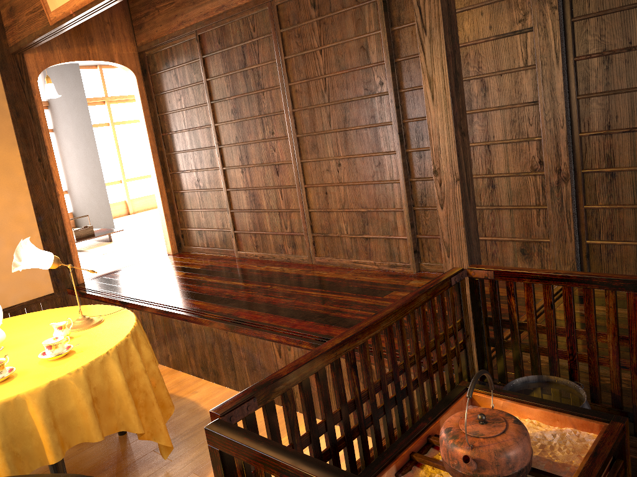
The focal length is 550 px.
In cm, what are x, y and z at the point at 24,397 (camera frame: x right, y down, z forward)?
(-111, 66, 209)

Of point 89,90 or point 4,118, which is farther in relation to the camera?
point 89,90

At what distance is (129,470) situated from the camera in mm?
2703

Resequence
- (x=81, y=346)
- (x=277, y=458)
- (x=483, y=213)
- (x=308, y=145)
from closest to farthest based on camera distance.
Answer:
(x=277, y=458), (x=81, y=346), (x=483, y=213), (x=308, y=145)

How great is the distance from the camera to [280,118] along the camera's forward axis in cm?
426

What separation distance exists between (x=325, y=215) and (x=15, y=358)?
230 centimetres

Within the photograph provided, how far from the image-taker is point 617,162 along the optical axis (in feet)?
9.14

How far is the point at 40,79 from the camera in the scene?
12.7 m

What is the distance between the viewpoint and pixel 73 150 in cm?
850

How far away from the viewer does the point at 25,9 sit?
411 centimetres

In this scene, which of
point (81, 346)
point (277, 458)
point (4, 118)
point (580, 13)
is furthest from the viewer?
point (4, 118)

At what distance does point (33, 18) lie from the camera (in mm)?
4056

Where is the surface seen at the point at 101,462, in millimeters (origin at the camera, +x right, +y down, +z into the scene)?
(-1109, 1225, 2812)

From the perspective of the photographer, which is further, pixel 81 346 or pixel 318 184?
pixel 318 184

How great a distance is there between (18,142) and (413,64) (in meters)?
3.26

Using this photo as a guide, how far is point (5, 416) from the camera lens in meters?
2.05

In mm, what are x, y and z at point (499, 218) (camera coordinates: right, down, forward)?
(1077, -22, 3285)

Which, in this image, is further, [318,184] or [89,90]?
[89,90]

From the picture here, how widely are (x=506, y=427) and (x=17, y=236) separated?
442cm

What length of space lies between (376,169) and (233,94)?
59.9 inches

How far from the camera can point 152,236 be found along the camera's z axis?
7.00m

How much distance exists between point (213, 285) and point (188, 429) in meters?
1.35

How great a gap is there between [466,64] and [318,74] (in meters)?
1.11
